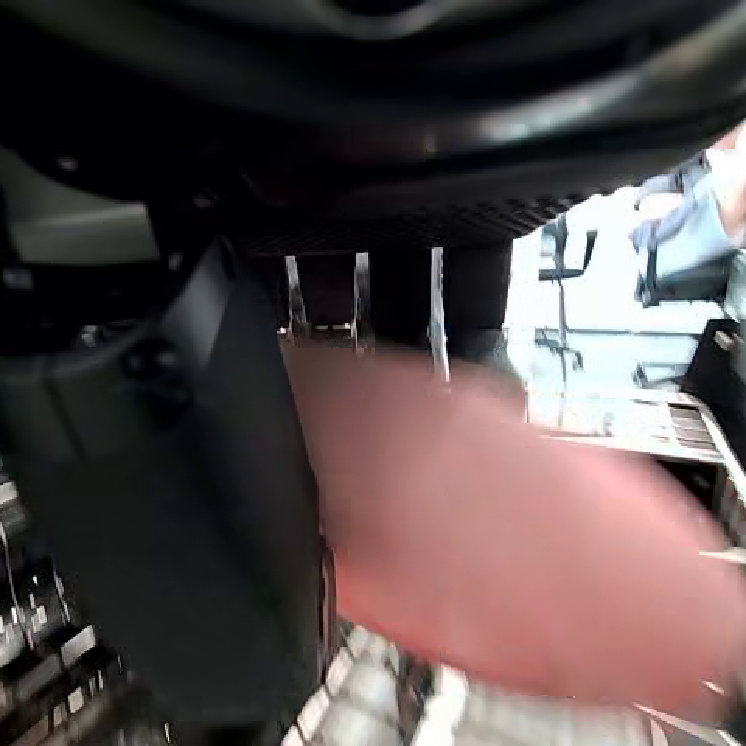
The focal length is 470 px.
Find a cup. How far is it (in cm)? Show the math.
Pixel: (507, 530)
Edge pixels: (434, 661), (552, 439)
Span in the image = sqrt((552 - 434)^2 + (661 - 439)^2) = 251 px
Real span: about 5.1 cm
Depth = focal length * real span / span in the image = 470 * 5.1 / 251 = 9.5 cm
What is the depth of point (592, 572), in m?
0.091
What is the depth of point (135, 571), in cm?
6.0
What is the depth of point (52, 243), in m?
0.051
